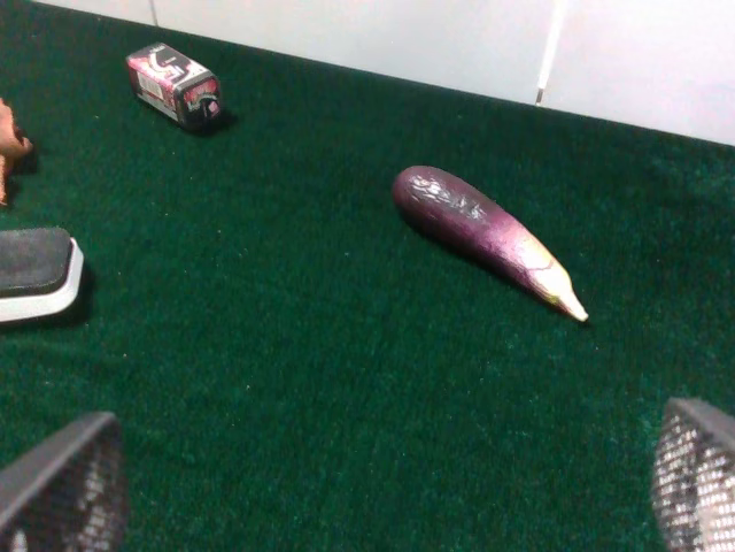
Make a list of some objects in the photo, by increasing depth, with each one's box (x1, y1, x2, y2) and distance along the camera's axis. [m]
purple eggplant: [393, 166, 588, 322], 0.508 m
brown crumpled object: [0, 98, 33, 205], 0.559 m

